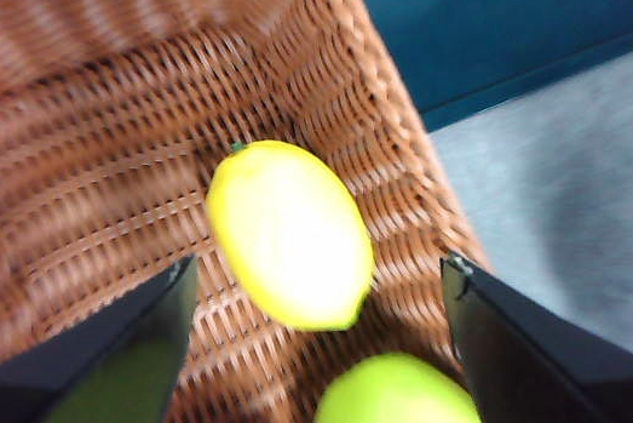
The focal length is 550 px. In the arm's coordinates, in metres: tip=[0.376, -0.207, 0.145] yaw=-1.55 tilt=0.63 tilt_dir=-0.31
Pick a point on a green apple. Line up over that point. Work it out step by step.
Green apple: pixel (397, 403)
Spot straight below the gripper: (279, 279)
Error right in the image ~ 0.040 m
Error up in the image ~ -0.041 m
Image right, in the arm's axes = (cos(yaw), sin(yaw)) = (cos(-1.55), sin(-1.55)) = (0.021, -1.000)
Image up, in the arm's axes = (-sin(yaw), cos(yaw)) = (1.000, 0.021)
Move = error right * image right + error up * image up = 0.040 * (0.021, -1.000) + (-0.041) * (1.000, 0.021) = (-0.040, -0.041) m
Goal = tip + move = (0.376, -0.207) + (-0.040, -0.041) = (0.336, -0.248) m
Distance to move = sqrt((-0.040)**2 + (-0.041)**2) = 0.057 m
Lined up before the move (within 0.02 m)? 0.057 >= 0.02, so no
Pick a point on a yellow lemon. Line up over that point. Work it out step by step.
Yellow lemon: pixel (289, 234)
Spot straight below the gripper: (279, 279)
Error right in the image ~ 0.003 m
Error up in the image ~ 0.016 m
Image right, in the arm's axes = (cos(yaw), sin(yaw)) = (cos(-1.55), sin(-1.55)) = (0.021, -1.000)
Image up, in the arm's axes = (-sin(yaw), cos(yaw)) = (1.000, 0.021)
Move = error right * image right + error up * image up = 0.003 * (0.021, -1.000) + 0.016 * (1.000, 0.021) = (0.016, -0.003) m
Goal = tip + move = (0.376, -0.207) + (0.016, -0.003) = (0.392, -0.210) m
Distance to move = sqrt(0.016**2 + (-0.003)**2) = 0.016 m
Lined up before the move (within 0.02 m)? 0.016 < 0.02, so yes
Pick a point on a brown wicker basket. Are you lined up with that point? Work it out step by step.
Brown wicker basket: pixel (108, 87)
Spot straight below the gripper: (279, 279)
Error right in the image ~ -0.070 m
Error up in the image ~ 0.085 m
Image right, in the arm's axes = (cos(yaw), sin(yaw)) = (cos(-1.55), sin(-1.55)) = (0.021, -1.000)
Image up, in the arm's axes = (-sin(yaw), cos(yaw)) = (1.000, 0.021)
Move = error right * image right + error up * image up = -0.070 * (0.021, -1.000) + 0.085 * (1.000, 0.021) = (0.084, 0.072) m
Goal = tip + move = (0.376, -0.207) + (0.084, 0.072) = (0.460, -0.135) m
Distance to move = sqrt(0.084**2 + 0.072**2) = 0.111 m
Lined up (within 0.02 m)? 0.111 >= 0.02, so no
